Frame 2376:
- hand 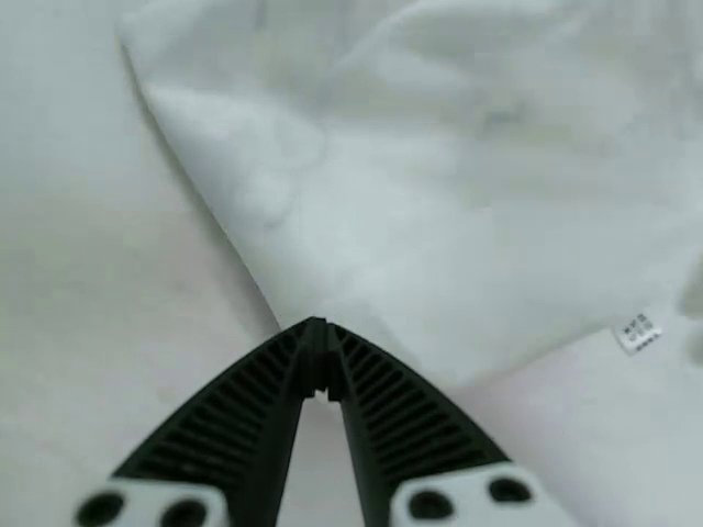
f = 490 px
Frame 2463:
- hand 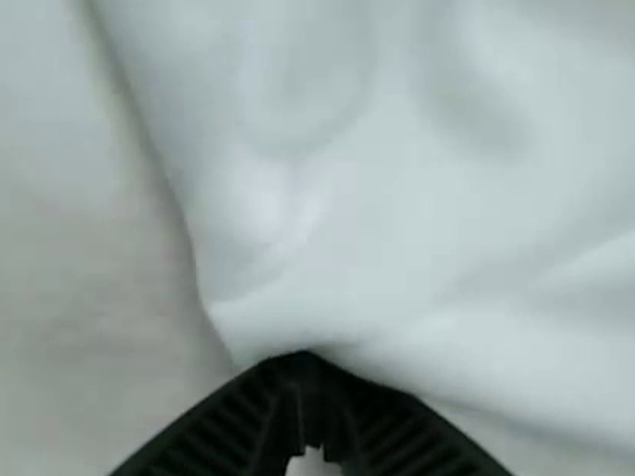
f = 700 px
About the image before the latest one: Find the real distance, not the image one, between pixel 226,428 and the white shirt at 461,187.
about 12cm
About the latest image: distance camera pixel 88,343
about 15cm
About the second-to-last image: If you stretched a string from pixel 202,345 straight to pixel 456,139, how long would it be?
about 12cm
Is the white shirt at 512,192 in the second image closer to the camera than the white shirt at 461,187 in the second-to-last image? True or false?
true
